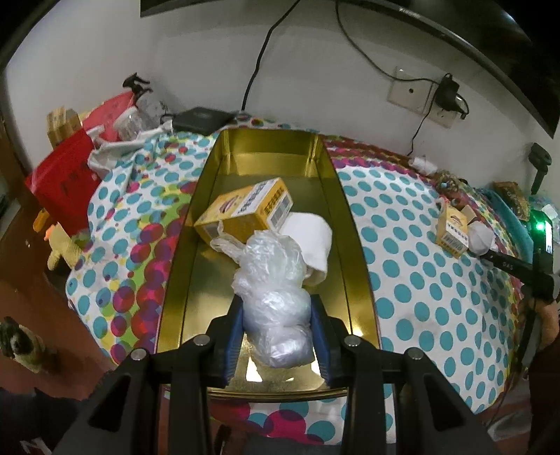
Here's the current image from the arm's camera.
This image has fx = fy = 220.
The camera is separated from the surface at <120, 273> by 7.6 inches.
The distance between the lens and the surface at <137, 389> is 1.8 inches.
The surface at <136, 183> appears at a camera distance of 11.2 inches.
The surface at <134, 300> sits 7.0 inches from the camera.
Of the surface at <440, 257> and the surface at <346, 344>, the more distant from the viewpoint is the surface at <440, 257>.
